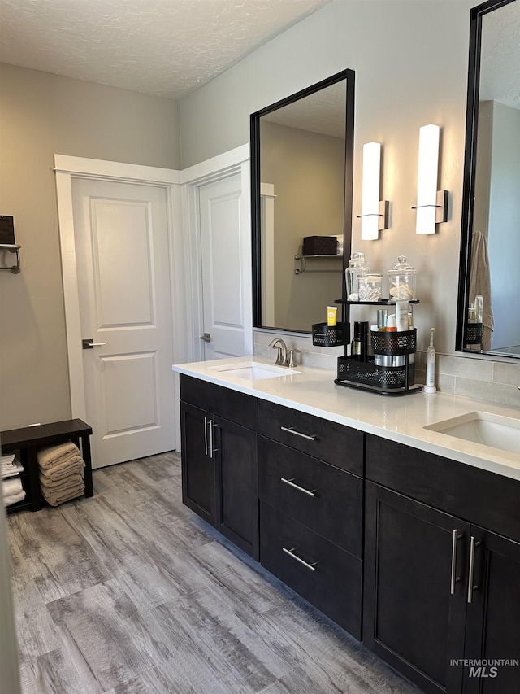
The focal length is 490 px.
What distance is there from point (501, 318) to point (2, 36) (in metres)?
2.86

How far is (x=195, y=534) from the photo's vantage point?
2652 mm

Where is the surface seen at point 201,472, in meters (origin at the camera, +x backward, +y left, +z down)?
(-2.61, 0.31, 0.67)

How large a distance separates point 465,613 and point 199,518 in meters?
1.75

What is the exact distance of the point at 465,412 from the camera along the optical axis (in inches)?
67.4

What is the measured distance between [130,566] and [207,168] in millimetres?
2500

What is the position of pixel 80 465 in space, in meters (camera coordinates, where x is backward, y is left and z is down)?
(-3.04, 1.11, 0.73)

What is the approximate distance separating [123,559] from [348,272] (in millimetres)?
1772

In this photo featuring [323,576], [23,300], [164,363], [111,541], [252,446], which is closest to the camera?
[323,576]

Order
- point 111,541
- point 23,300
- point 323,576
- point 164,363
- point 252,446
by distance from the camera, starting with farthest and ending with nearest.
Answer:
point 164,363 → point 23,300 → point 111,541 → point 252,446 → point 323,576

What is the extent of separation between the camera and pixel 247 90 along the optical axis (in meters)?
2.96

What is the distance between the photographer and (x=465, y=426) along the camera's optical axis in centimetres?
169

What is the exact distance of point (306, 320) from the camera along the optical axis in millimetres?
2711

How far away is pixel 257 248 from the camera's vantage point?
119 inches

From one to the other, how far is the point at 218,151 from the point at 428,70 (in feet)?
5.31

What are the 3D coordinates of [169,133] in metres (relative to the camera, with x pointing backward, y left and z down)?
(-3.63, 0.67, -1.57)

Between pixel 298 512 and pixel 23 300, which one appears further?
pixel 23 300

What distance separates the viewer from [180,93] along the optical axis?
11.4ft

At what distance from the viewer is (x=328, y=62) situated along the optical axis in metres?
2.41

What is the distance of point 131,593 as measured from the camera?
2.17 metres

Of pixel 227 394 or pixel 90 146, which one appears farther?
pixel 90 146

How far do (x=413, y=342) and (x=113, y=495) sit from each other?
7.17 feet

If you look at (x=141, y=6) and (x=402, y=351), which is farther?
(x=141, y=6)
